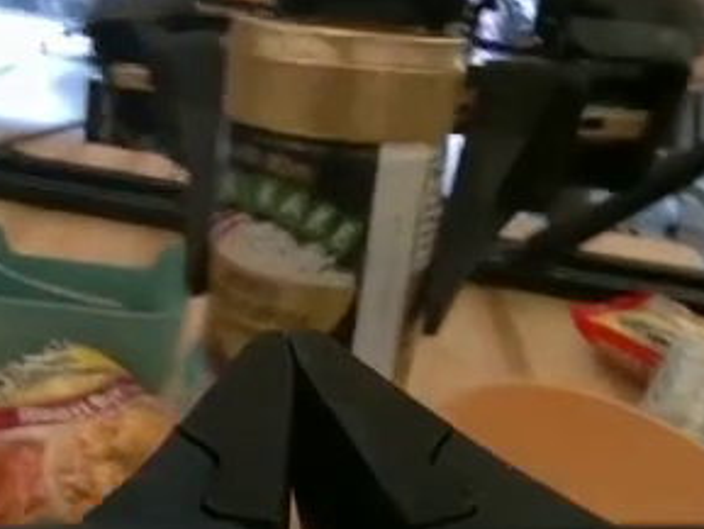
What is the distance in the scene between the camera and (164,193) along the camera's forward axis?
71.4 cm

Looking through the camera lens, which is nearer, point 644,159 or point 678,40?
point 678,40

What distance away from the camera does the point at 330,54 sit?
0.574 feet

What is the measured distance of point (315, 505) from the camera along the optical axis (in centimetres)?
8.8

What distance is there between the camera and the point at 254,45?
18.3 cm

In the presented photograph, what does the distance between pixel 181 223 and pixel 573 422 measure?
385 millimetres

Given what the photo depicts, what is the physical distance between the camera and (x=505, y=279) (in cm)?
69.8

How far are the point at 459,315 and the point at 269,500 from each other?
57.9 cm

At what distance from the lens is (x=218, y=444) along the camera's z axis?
0.233 feet

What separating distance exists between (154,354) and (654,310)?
1.235 ft

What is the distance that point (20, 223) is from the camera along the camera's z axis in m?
0.632

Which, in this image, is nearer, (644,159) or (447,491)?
(447,491)

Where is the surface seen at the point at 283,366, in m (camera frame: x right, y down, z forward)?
(-0.008, 0.012, 0.093)

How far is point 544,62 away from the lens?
0.796 feet

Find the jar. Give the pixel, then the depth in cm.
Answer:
(344,184), 18.5 cm

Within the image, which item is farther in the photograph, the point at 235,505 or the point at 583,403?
the point at 583,403

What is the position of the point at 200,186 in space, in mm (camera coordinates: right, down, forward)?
(-45, -23, 230)
